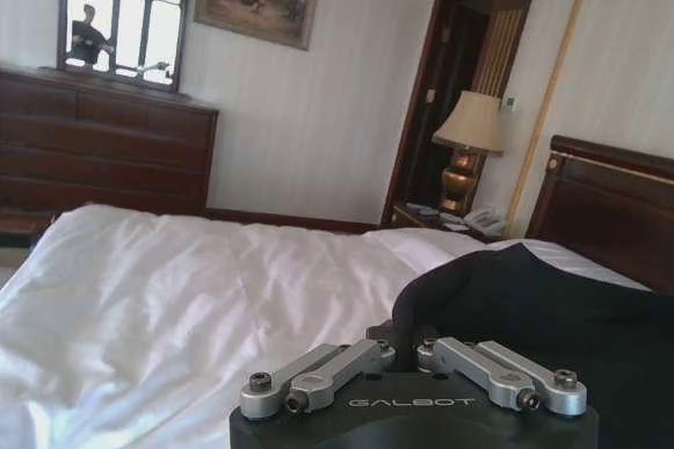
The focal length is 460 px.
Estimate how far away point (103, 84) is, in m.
2.64
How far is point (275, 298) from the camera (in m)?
1.14
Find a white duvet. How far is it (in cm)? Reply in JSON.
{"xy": [140, 318], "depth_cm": 92.5}
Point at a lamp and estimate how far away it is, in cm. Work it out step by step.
Pixel: (470, 130)
Opposite edges: (443, 183), (495, 98)
Apparent size = √((495 - 443)² + (183 - 98)²) = 100 px
Real size ≈ 56.2 cm
Depth = focal length × real size / apparent size = 460 × 56.2 / 100 = 258.5 cm
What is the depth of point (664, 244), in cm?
181.4
